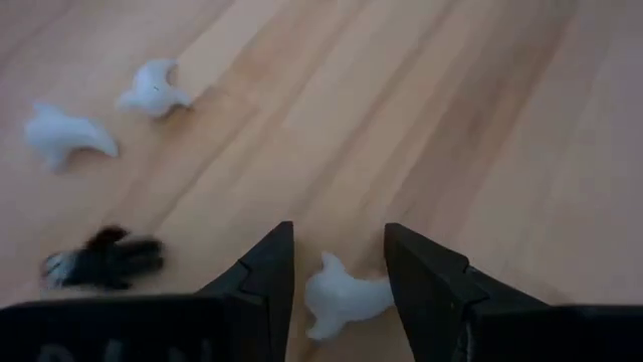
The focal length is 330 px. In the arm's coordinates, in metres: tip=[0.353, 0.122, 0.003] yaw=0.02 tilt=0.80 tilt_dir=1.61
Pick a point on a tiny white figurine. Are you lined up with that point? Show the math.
Tiny white figurine: pixel (345, 298)
Spot straight below the gripper: (353, 243)
Gap right in the picture ~ -0.003 m
Gap up in the picture ~ -0.018 m
Picture right, in the arm's axes = (cos(yaw), sin(yaw)) = (cos(0.02), sin(0.02)) = (1.000, 0.020)
Picture up, in the arm's axes = (-sin(yaw), cos(yaw)) = (-0.020, 1.000)
Move = gap right * picture right + gap up * picture up = -0.003 * (1.000, 0.020) + (-0.018) * (-0.020, 1.000) = (-0.003, -0.018) m
Target = tip + move = (0.353, 0.122) + (-0.003, -0.018) = (0.350, 0.104) m
Length of the move = sqrt((-0.003)**2 + (-0.018)**2) = 0.018 m
Lined up (within 0.02 m)? 0.018 < 0.02, so yes
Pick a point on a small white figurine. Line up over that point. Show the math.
Small white figurine: pixel (58, 134)
Spot straight below the gripper: (353, 243)
Gap right in the picture ~ -0.109 m
Gap up in the picture ~ 0.039 m
Picture right, in the arm's axes = (cos(yaw), sin(yaw)) = (cos(0.02), sin(0.02)) = (1.000, 0.020)
Picture up, in the arm's axes = (-sin(yaw), cos(yaw)) = (-0.020, 1.000)
Move = gap right * picture right + gap up * picture up = -0.109 * (1.000, 0.020) + 0.039 * (-0.020, 1.000) = (-0.110, 0.037) m
Target = tip + move = (0.353, 0.122) + (-0.110, 0.037) = (0.243, 0.159) m
Length of the move = sqrt((-0.110)**2 + 0.037**2) = 0.116 m
Already lined up (within 0.02 m)? 0.116 >= 0.02, so no
